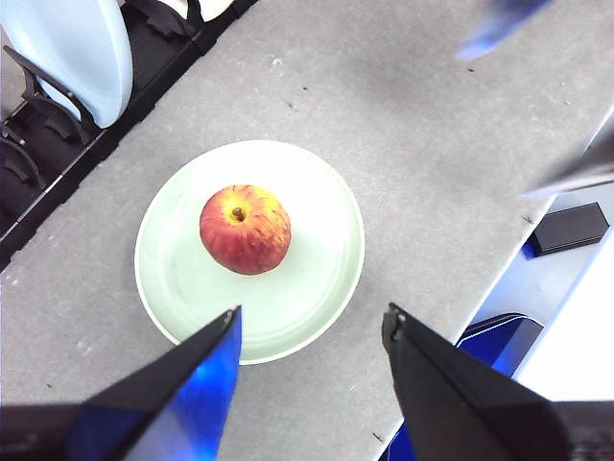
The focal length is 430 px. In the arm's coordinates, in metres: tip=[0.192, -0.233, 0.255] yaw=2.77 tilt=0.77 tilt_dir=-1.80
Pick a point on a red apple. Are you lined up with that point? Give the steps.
Red apple: at (245, 228)
Spot straight below the gripper: (358, 387)
Gap right in the picture ≈ -0.069 m
Gap up in the picture ≈ 0.100 m
Picture right, in the arm's axes = (cos(yaw), sin(yaw)) = (cos(2.77), sin(2.77)) = (-0.932, 0.363)
Picture up, in the arm's axes = (-sin(yaw), cos(yaw)) = (-0.363, -0.932)
Move = gap right × picture right + gap up × picture up = -0.069 × (-0.932, 0.363) + 0.100 × (-0.363, -0.932) = (0.028, -0.118) m
New position = tip + move = (0.192, -0.233) + (0.028, -0.118) = (0.220, -0.351) m
Length of the move = √(0.028² + (-0.118)²) = 0.121 m
Lined up (within 0.02 m)? 0.121 ≥ 0.02, so no
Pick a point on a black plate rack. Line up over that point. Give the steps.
Black plate rack: at (58, 174)
Spot straight below the gripper: (358, 387)
Gap right in the picture ≈ -0.283 m
Gap up in the picture ≈ 0.199 m
Picture right, in the arm's axes = (cos(yaw), sin(yaw)) = (cos(2.77), sin(2.77)) = (-0.932, 0.363)
Picture up, in the arm's axes = (-sin(yaw), cos(yaw)) = (-0.363, -0.932)
Move = gap right × picture right + gap up × picture up = -0.283 × (-0.932, 0.363) + 0.199 × (-0.363, -0.932) = (0.192, -0.288) m
New position = tip + move = (0.192, -0.233) + (0.192, -0.288) = (0.384, -0.521) m
Length of the move = √(0.192² + (-0.288)²) = 0.346 m
Lined up before moving (within 0.02 m)? 0.346 ≥ 0.02, so no
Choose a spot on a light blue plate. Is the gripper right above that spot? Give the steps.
Light blue plate: at (71, 53)
Spot straight below the gripper: (358, 387)
Gap right in the picture ≈ -0.264 m
Gap up in the picture ≈ 0.309 m
Picture right, in the arm's axes = (cos(yaw), sin(yaw)) = (cos(2.77), sin(2.77)) = (-0.932, 0.363)
Picture up, in the arm's axes = (-sin(yaw), cos(yaw)) = (-0.363, -0.932)
Move = gap right × picture right + gap up × picture up = -0.264 × (-0.932, 0.363) + 0.309 × (-0.363, -0.932) = (0.134, -0.384) m
New position = tip + move = (0.192, -0.233) + (0.134, -0.384) = (0.326, -0.617) m
Length of the move = √(0.134² + (-0.384)²) = 0.407 m
Lined up (within 0.02 m)? 0.407 ≥ 0.02, so no
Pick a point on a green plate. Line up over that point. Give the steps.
Green plate: at (307, 298)
Spot straight below the gripper: (358, 387)
Gap right in the picture ≈ -0.040 m
Gap up in the picture ≈ 0.071 m
Picture right, in the arm's axes = (cos(yaw), sin(yaw)) = (cos(2.77), sin(2.77)) = (-0.932, 0.363)
Picture up, in the arm's axes = (-sin(yaw), cos(yaw)) = (-0.363, -0.932)
Move = gap right × picture right + gap up × picture up = -0.040 × (-0.932, 0.363) + 0.071 × (-0.363, -0.932) = (0.012, -0.081) m
New position = tip + move = (0.192, -0.233) + (0.012, -0.081) = (0.204, -0.314) m
Length of the move = √(0.012² + (-0.081)²) = 0.082 m
Lined up before moving (within 0.02 m)? 0.082 ≥ 0.02, so no
